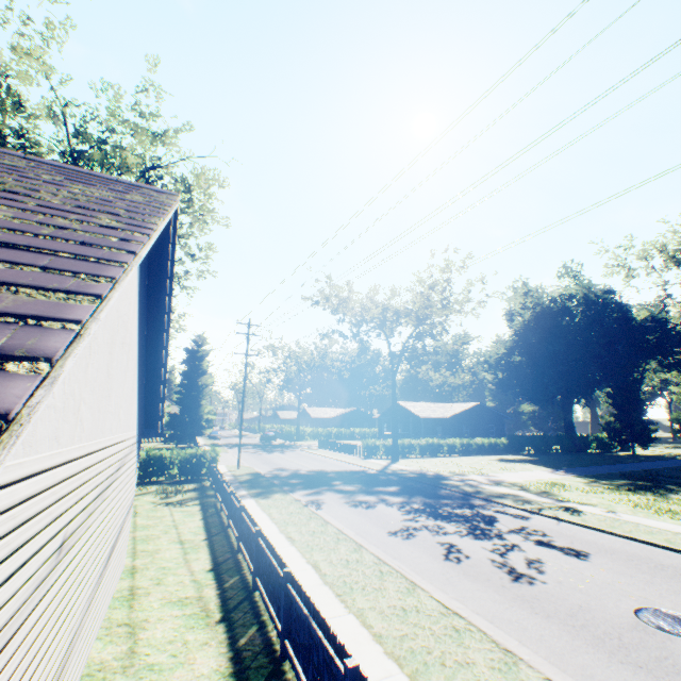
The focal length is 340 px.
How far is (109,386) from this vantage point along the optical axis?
4.73 m

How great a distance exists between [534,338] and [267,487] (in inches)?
1640

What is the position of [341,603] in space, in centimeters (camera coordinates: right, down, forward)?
(1, 546, 706)

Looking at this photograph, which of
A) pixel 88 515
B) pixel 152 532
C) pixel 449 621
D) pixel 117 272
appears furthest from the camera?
pixel 152 532

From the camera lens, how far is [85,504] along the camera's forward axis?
4.21m

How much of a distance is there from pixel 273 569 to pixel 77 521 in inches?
162

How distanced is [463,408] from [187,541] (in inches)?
1749

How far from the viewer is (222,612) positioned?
22.5 feet

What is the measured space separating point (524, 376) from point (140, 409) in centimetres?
4662

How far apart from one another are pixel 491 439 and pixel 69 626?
149 ft

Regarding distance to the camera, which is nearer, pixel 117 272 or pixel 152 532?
pixel 117 272

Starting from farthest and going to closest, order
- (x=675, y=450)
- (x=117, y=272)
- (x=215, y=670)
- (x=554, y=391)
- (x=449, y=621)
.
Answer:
(x=675, y=450)
(x=554, y=391)
(x=449, y=621)
(x=215, y=670)
(x=117, y=272)

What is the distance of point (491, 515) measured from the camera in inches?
564

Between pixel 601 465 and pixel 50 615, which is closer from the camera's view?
pixel 50 615

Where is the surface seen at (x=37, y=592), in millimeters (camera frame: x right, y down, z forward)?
(-2615, 2174, 2941)

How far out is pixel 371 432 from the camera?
72125 mm

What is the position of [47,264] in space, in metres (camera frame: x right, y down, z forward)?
(-1.81, -0.47, 2.10)

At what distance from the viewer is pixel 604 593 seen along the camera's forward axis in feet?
25.8

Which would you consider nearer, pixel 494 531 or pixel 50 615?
pixel 50 615

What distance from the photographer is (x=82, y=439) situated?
3.75 m

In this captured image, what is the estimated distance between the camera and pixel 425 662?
17.6ft

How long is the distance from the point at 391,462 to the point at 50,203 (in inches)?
1291

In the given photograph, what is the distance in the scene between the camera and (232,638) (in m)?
6.04
